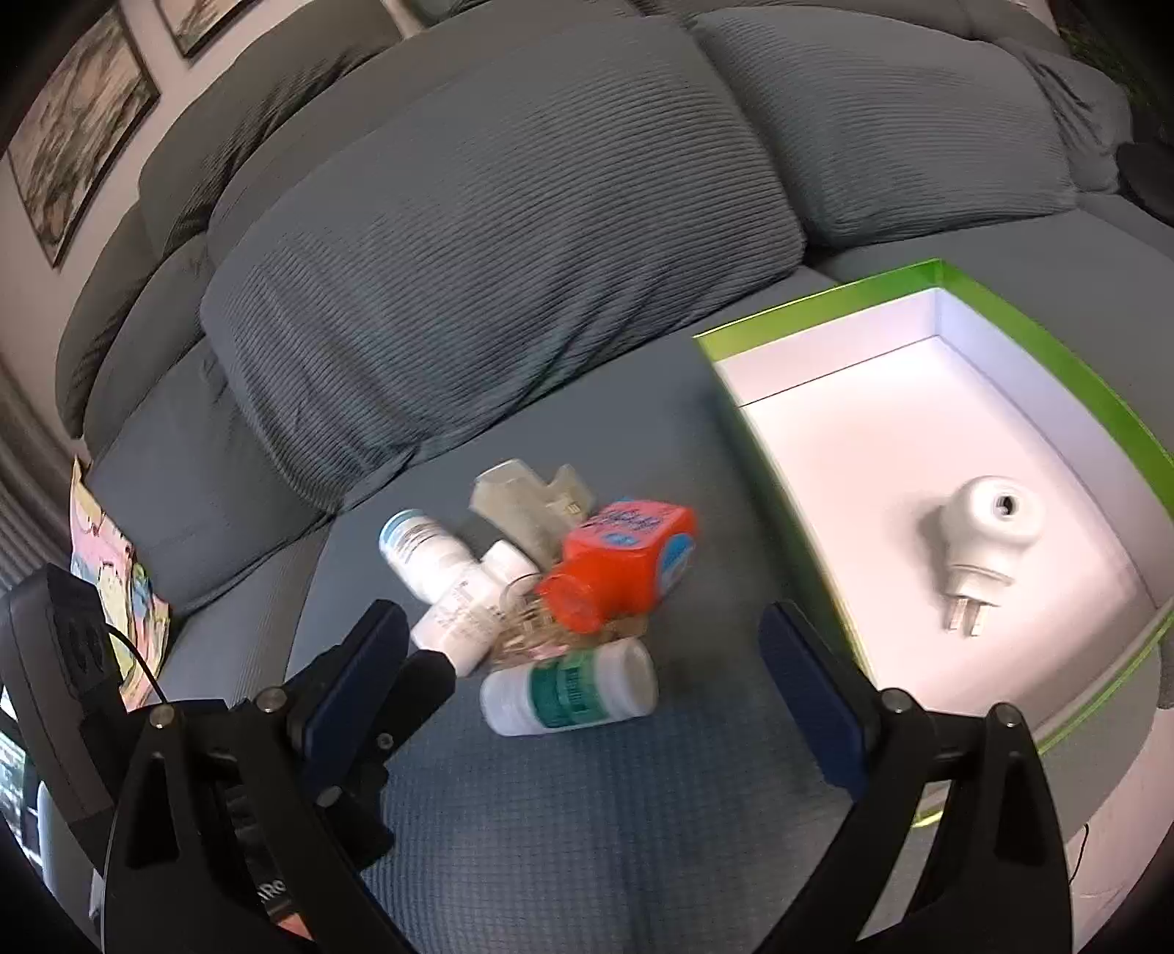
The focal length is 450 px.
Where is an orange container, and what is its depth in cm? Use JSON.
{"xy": [625, 558], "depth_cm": 20.3}
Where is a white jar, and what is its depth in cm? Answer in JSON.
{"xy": [609, 684], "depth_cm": 18.1}
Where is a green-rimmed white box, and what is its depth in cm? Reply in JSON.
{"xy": [878, 392], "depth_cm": 25.6}
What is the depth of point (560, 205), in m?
0.34
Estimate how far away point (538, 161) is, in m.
0.32
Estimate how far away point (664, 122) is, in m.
0.31
